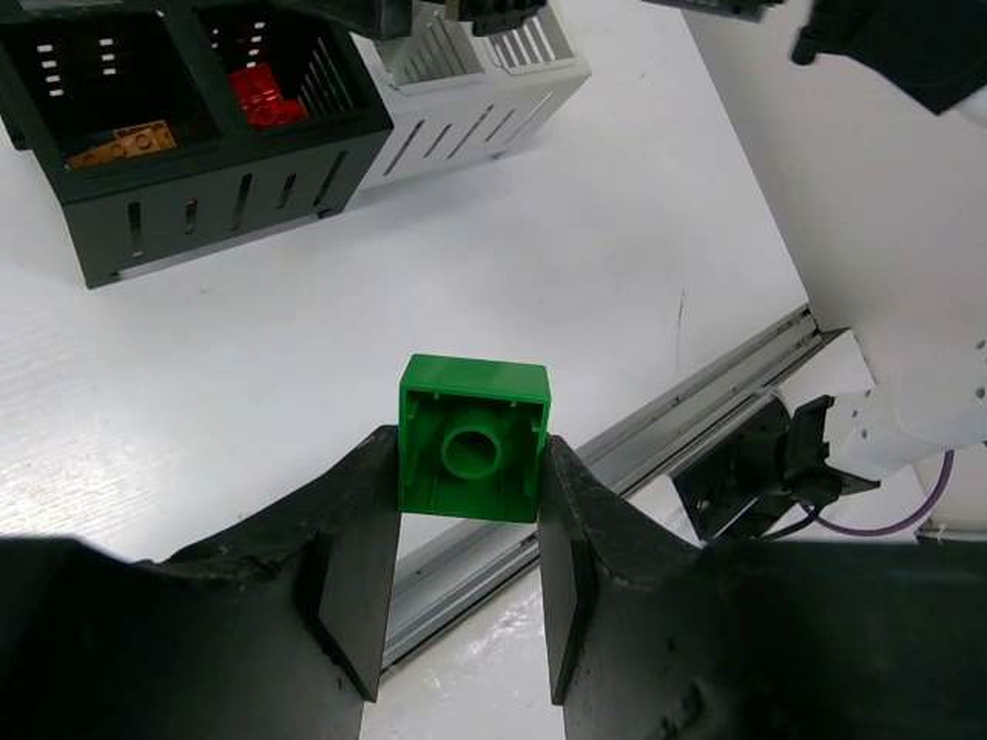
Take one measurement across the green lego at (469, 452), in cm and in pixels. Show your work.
Actual span ≈ 3.8 cm
Edge pixels: (464, 517), (478, 359)
Span in pixels = sqrt((478 - 464)^2 + (517 - 359)^2) = 159 px
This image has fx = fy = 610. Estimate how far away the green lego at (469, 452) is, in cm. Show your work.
Distance from the camera = focal length * actual span / span in pixels = 610 * 3.8 / 159 = 14.6 cm
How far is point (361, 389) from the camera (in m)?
0.47
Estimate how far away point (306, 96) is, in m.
0.43
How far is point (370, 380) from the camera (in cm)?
47.2
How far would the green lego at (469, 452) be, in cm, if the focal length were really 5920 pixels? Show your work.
Distance from the camera = focal length * actual span / span in pixels = 5920 * 3.8 / 159 = 141.5 cm
